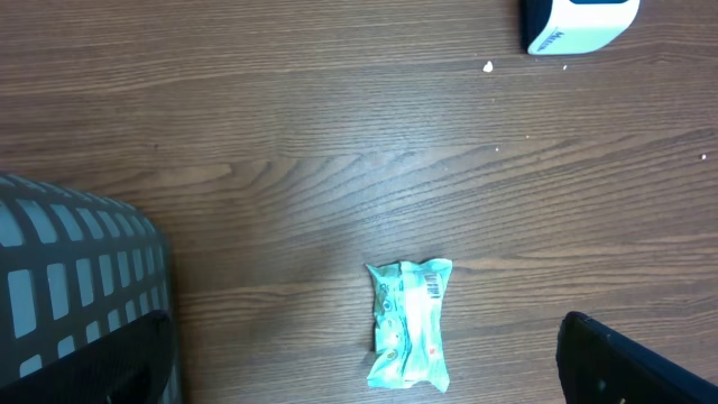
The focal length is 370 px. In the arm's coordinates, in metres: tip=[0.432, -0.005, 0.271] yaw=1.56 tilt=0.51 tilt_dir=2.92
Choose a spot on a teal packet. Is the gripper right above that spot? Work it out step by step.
Teal packet: pixel (410, 284)
Going straight down, the gripper lands at: (327, 246)
Gap right in the picture ≈ 0.079 m
Gap up in the picture ≈ -0.034 m
Picture right, in the arm's axes = (cos(yaw), sin(yaw)) = (cos(1.56), sin(1.56)) = (0.011, 1.000)
Picture up, in the arm's axes = (-sin(yaw), cos(yaw)) = (-1.000, 0.011)
Move = gap right × picture right + gap up × picture up = 0.079 × (0.011, 1.000) + (-0.034) × (-1.000, 0.011) = (0.035, 0.079) m
New position = tip + move = (0.432, -0.005) + (0.035, 0.079) = (0.467, 0.074) m
Length of the move = √(0.035² + 0.079²) = 0.086 m
Lined up (within 0.02 m)? 0.086 ≥ 0.02, so no
